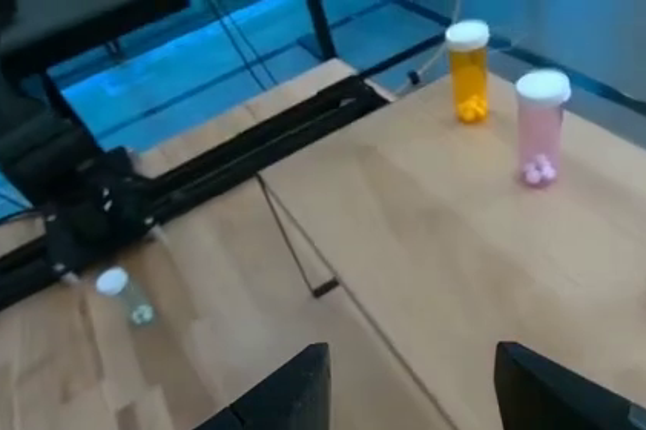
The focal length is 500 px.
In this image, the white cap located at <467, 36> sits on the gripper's right.
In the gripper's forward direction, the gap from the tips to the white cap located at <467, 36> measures 24.6 cm.
